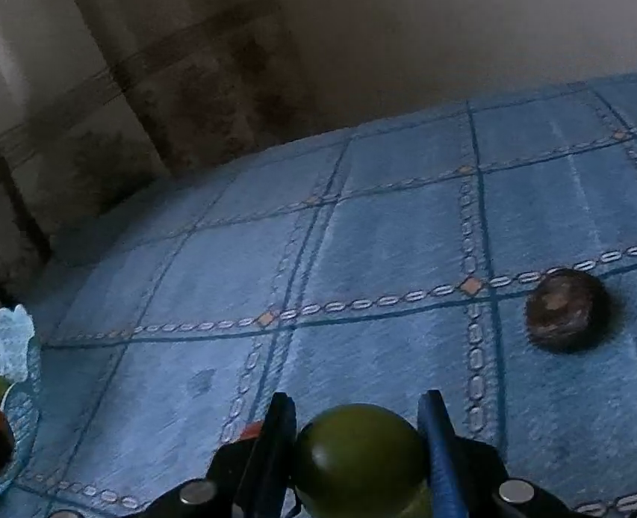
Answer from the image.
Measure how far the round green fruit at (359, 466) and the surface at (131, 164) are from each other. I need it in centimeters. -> 66.6
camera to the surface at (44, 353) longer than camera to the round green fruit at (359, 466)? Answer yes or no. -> yes
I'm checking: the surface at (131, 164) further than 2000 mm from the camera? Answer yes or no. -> no
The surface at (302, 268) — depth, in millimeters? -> 310
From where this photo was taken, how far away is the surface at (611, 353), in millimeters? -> 169
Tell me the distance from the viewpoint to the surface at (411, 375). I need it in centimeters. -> 21.1
